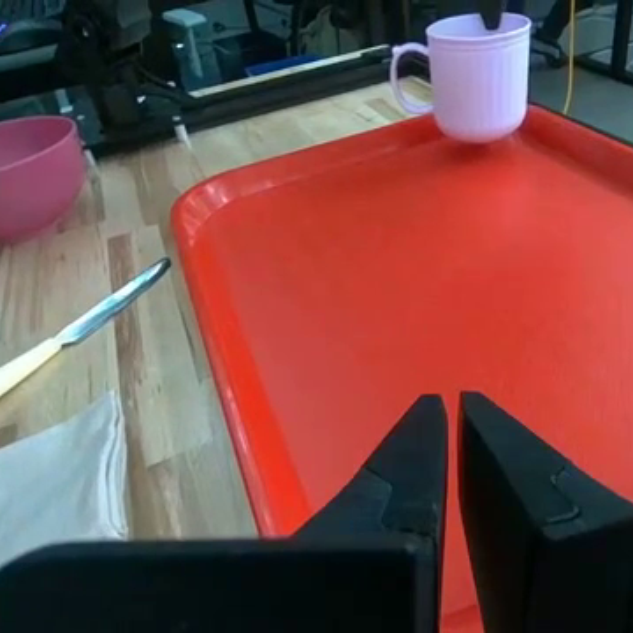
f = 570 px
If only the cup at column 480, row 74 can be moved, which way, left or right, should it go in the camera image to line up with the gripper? left
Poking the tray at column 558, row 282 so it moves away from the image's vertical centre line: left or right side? left
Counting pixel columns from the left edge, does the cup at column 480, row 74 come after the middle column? yes
